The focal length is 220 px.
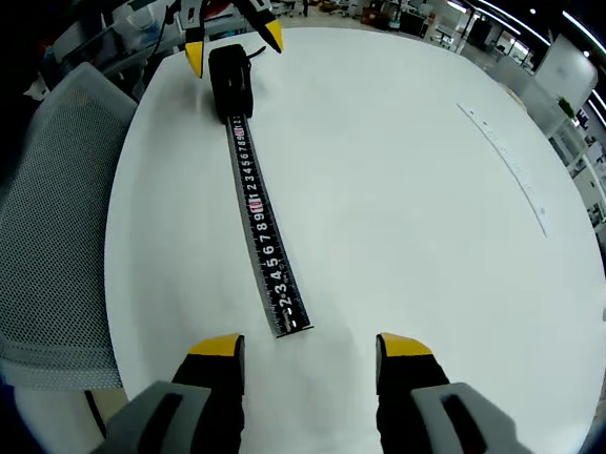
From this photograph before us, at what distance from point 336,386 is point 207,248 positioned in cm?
14.7

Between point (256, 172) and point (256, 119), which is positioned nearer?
point (256, 172)

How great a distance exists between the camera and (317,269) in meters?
0.168

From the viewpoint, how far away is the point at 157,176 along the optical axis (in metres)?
0.203

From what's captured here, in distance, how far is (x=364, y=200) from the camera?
196mm

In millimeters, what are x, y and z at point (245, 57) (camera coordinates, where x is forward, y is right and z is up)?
(186, -65, 187)

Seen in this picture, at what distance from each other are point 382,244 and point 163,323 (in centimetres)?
19.5

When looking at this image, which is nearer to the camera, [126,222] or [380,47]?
[126,222]

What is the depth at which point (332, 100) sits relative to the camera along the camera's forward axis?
10.34 inches

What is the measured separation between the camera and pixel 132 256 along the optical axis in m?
0.164

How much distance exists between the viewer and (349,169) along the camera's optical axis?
0.210 metres

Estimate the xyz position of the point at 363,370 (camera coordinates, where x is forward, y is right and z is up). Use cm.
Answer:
(13.5, 4.4, -10.6)

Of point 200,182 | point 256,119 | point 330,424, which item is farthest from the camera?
point 256,119

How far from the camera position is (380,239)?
0.181 meters

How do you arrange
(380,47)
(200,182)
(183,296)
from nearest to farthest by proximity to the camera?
(183,296) < (200,182) < (380,47)

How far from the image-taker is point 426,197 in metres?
0.202

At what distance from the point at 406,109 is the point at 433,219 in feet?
0.603

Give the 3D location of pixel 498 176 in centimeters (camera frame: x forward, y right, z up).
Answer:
(23.2, 29.2, 8.0)

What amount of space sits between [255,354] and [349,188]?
6.38 inches

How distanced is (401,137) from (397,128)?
1.6 centimetres

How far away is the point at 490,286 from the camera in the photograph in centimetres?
16.3

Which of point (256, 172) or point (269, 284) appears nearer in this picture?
point (269, 284)

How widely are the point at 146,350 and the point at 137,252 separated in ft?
0.295
